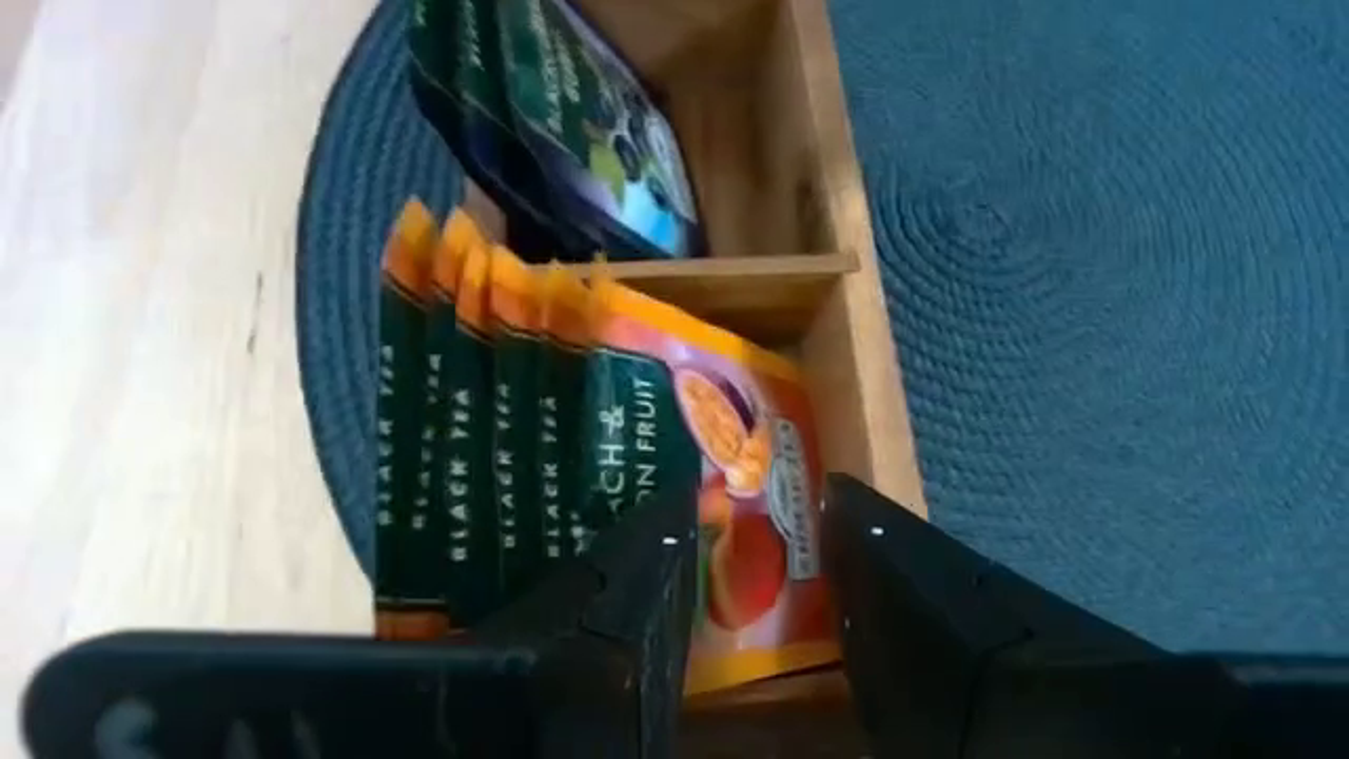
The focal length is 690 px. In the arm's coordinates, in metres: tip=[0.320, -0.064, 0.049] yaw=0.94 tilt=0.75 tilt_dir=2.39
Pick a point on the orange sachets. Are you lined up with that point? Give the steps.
Orange sachets: at (580, 452)
Where the gripper would land if it went straight down: (740, 508)
Offset right in the image: about -0.026 m
Offset up in the image: about 0.006 m
Image right, in the arm's axes = (cos(yaw), sin(yaw)) = (cos(0.94), sin(0.94)) = (0.590, 0.808)
Image up, in the arm's axes = (-sin(yaw), cos(yaw)) = (-0.808, 0.590)
Move = offset right * image right + offset up * image up = -0.026 * (0.590, 0.808) + 0.006 * (-0.808, 0.590) = (-0.020, -0.017) m
New position = tip + move = (0.320, -0.064) + (-0.020, -0.017) = (0.300, -0.081) m
Length of the move = sqrt((-0.020)^2 + (-0.017)^2) = 0.026 m
Lined up (within 0.02 m)? 0.026 >= 0.02, so no
